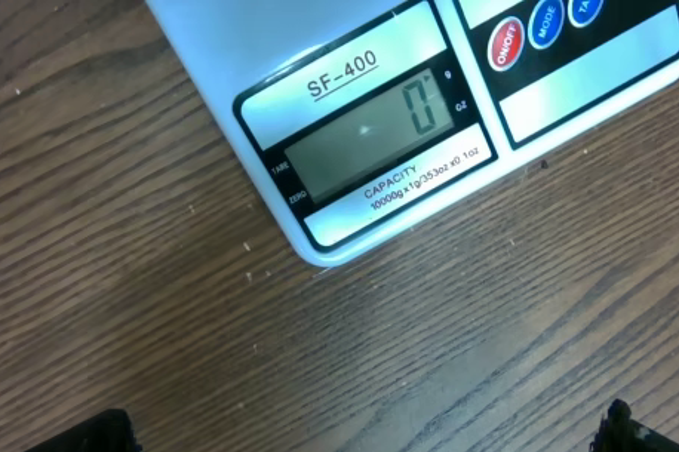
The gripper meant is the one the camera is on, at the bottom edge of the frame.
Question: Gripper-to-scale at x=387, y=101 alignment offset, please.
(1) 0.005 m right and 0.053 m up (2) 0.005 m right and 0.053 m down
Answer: 1

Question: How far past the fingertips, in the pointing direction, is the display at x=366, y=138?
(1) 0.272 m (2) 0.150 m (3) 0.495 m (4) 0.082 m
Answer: 4

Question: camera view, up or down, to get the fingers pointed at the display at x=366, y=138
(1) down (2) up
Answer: 2

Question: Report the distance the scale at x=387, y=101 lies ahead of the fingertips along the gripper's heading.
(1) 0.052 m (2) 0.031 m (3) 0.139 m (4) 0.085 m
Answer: 4

